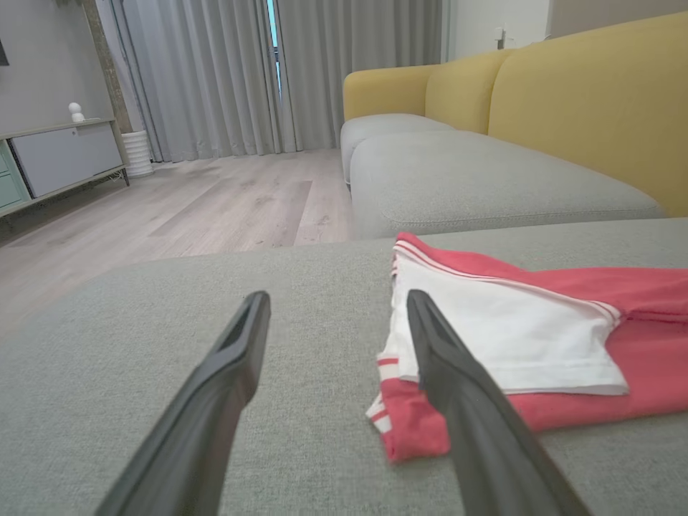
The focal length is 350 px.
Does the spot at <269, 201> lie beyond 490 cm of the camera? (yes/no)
No.
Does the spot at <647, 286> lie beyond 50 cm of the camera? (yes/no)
No.
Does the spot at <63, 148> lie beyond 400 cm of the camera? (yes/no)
No.
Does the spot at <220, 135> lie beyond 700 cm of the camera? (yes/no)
No.
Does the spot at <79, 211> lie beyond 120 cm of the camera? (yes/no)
Yes.
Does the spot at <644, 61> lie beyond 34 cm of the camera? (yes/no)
Yes.
